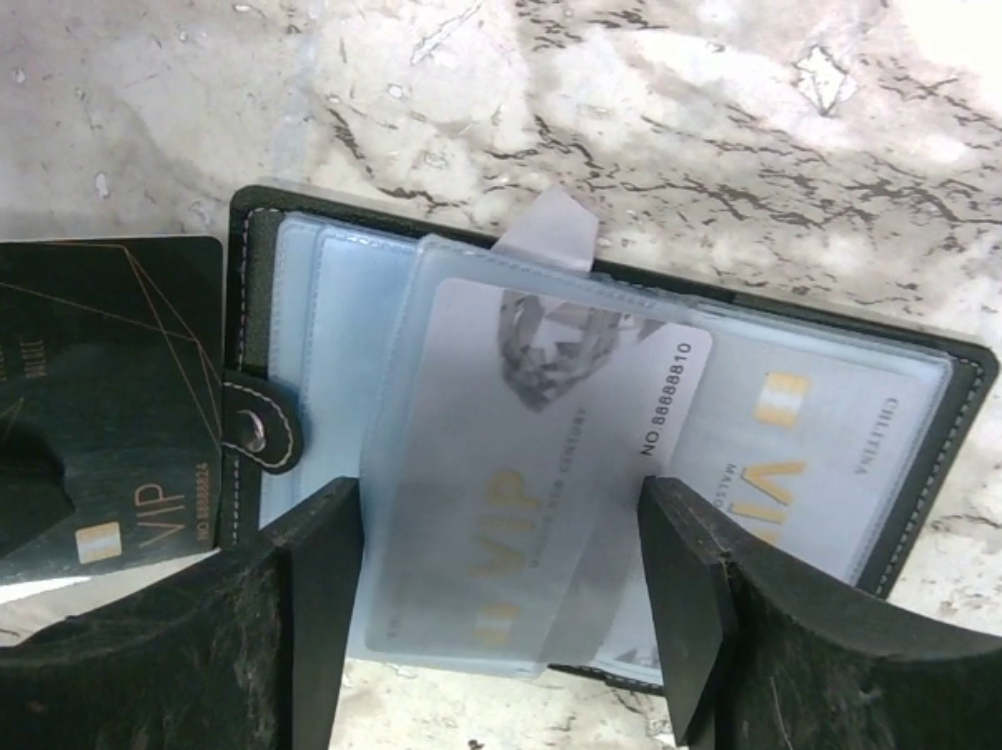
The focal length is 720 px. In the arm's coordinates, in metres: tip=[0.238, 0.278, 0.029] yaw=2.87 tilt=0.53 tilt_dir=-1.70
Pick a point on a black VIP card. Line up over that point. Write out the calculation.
Black VIP card: pixel (45, 345)
Going straight down, the gripper lands at: (504, 492)
Offset right in the picture ~ -0.080 m
Offset up in the picture ~ 0.035 m
Picture right, in the arm's axes = (cos(yaw), sin(yaw)) = (cos(2.87), sin(2.87)) = (-0.963, 0.268)
Picture up, in the arm's axes = (-sin(yaw), cos(yaw)) = (-0.268, -0.963)
Move = offset right * picture right + offset up * picture up = -0.080 * (-0.963, 0.268) + 0.035 * (-0.268, -0.963) = (0.068, -0.055) m
Target = tip + move = (0.238, 0.278) + (0.068, -0.055) = (0.306, 0.223) m
Distance to move = sqrt(0.068**2 + (-0.055)**2) = 0.087 m
Already lined up (within 0.02 m)? 0.087 >= 0.02, so no
